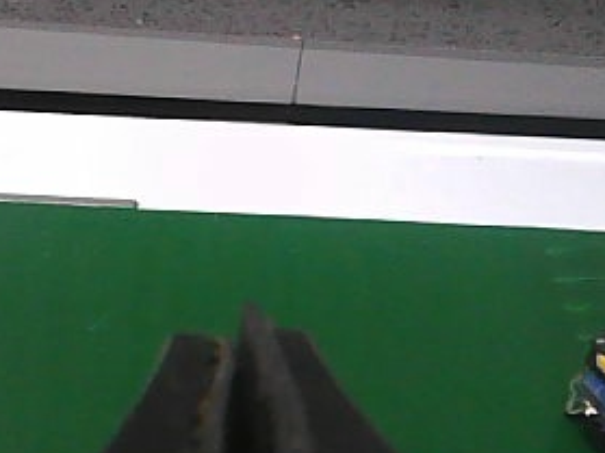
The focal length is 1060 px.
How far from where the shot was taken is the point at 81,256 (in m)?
0.391

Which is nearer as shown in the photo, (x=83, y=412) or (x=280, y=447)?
(x=280, y=447)

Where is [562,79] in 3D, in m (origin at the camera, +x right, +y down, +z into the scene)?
(0.145, -0.083, 0.601)

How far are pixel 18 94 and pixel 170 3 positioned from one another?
0.106 meters

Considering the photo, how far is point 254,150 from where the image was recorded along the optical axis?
578 millimetres

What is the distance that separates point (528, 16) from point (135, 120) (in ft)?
0.721

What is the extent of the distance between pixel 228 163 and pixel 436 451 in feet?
0.847

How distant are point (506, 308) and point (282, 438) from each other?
0.315 metres

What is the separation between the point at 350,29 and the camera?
566mm

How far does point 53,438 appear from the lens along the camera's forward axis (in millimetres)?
327

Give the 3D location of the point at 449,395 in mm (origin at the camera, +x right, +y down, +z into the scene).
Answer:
(49, 56, 364)

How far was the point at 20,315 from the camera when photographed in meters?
0.365

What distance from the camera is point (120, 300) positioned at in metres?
0.377

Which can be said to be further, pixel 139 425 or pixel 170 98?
pixel 170 98

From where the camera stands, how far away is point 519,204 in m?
0.569

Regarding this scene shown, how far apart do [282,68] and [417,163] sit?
3.57 inches

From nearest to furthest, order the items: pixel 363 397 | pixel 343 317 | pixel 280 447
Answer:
pixel 280 447 → pixel 363 397 → pixel 343 317

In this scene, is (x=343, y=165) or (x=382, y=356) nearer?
(x=382, y=356)

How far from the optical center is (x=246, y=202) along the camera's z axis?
54.2 centimetres

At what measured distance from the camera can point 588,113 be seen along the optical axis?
62.0 centimetres

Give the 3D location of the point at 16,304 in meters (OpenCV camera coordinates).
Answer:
(-0.100, 0.027, 0.368)

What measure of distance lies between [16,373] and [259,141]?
269 millimetres

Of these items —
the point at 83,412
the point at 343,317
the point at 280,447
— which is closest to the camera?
the point at 280,447
